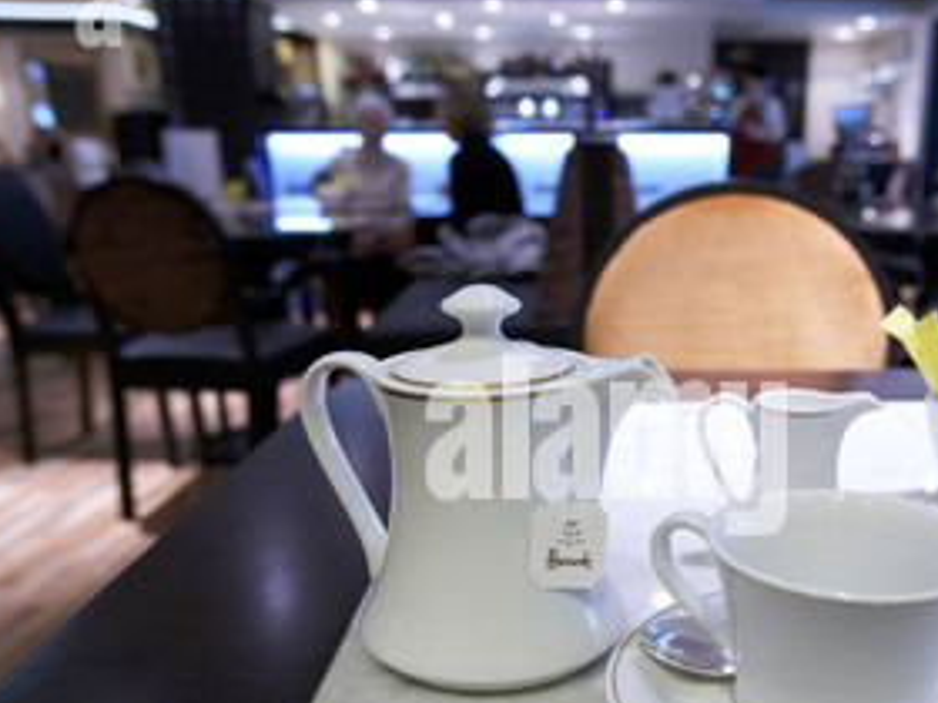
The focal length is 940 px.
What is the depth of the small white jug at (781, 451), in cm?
59.9
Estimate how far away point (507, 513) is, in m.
0.437
